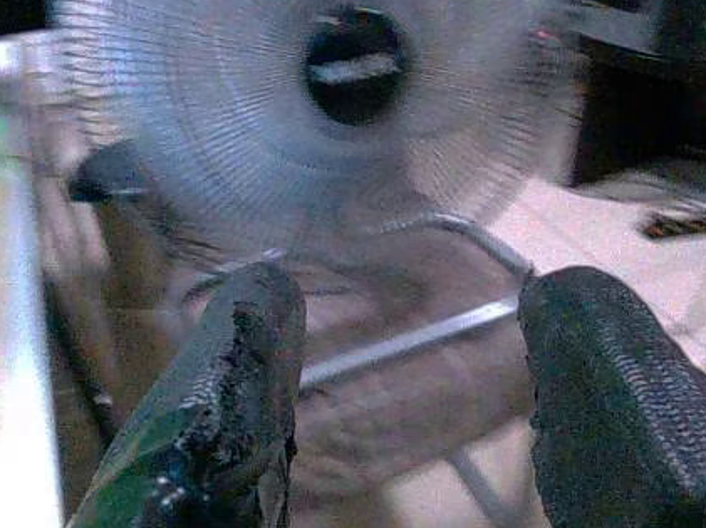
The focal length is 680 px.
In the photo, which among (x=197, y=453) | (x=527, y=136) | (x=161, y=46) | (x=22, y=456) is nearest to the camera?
(x=197, y=453)

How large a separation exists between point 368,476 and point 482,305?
0.682 ft

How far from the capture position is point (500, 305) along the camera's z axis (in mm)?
722

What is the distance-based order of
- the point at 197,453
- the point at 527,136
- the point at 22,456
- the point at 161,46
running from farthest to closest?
the point at 527,136, the point at 161,46, the point at 22,456, the point at 197,453

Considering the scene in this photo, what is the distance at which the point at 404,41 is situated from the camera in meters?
0.521

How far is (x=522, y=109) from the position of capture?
615 millimetres

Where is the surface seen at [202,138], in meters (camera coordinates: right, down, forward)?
(-0.117, -0.097, 0.529)

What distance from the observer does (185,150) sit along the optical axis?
0.533 metres

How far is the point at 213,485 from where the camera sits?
6.3 centimetres

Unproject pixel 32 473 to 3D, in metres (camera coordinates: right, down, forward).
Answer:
(-0.122, 0.080, 0.266)

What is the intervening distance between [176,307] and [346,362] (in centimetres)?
19.6

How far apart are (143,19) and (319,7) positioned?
127mm

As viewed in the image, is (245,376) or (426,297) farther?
(426,297)

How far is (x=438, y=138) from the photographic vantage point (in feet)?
1.956

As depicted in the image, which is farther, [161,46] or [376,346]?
[376,346]

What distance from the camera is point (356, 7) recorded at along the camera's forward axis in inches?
19.70

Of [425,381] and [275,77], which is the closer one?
[275,77]

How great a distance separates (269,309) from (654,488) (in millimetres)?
46

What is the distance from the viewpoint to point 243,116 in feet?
1.724

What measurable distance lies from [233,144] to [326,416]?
0.259 meters

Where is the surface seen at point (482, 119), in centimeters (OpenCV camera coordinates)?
(11.4, -12.7, 60.0)

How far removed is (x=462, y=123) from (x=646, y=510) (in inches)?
21.81

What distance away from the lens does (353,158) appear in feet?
1.879
